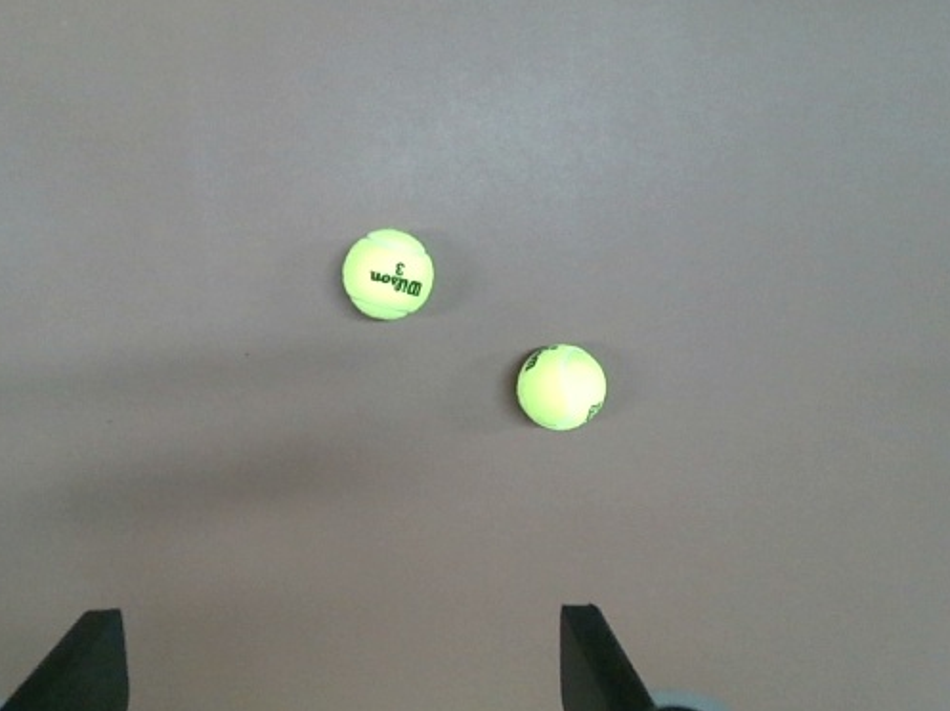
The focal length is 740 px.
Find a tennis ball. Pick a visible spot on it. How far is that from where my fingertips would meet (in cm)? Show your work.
Where the fingertips would meet: at (343, 620), depth ≈ 16.4 cm
Tennis ball: at (385, 272), depth ≈ 54.3 cm
Forward = object depth - fingertip depth = 54.3 - 16.4 = 37.9 cm
Right of the fingertips ≈ 0.6 cm
Down from the fingertips ≈ -11.7 cm
Straight-line distance = sqrt(forward^2 + right^2 + down^2) = sqrt(37.9^2 + 0.6^2 + (-11.7)^2) = 39.7 cm
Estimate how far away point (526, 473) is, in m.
0.636
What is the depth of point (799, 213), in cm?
60.4
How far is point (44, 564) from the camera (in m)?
0.640
